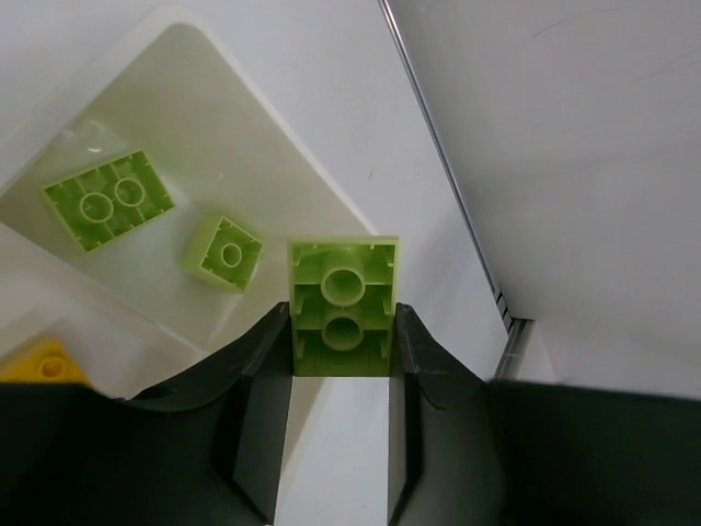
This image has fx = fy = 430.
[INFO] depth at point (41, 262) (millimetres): 184
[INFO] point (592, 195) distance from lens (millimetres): 467
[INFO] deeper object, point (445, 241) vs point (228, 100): point (445, 241)
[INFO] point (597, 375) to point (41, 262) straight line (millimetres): 701
